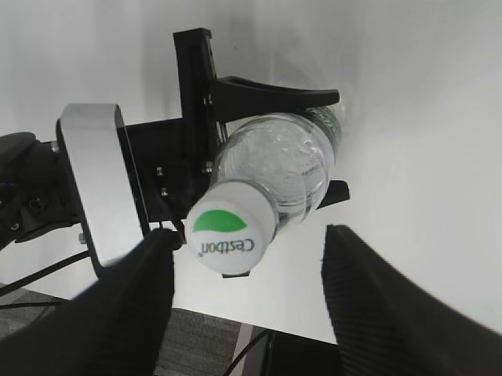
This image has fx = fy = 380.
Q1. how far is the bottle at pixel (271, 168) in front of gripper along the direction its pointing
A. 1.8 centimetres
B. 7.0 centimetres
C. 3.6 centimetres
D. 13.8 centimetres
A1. B.

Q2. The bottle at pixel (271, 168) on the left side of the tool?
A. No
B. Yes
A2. A.

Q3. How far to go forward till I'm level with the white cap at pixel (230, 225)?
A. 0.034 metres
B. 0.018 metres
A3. B.

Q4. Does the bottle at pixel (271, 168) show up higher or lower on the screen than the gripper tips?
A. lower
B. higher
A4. B.

